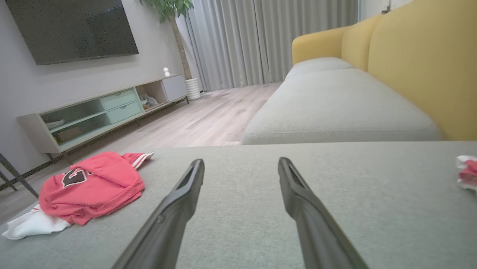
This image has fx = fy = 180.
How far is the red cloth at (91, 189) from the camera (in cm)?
31.5
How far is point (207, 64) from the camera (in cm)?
371.1
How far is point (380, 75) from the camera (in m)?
0.999
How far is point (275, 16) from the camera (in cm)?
299.6
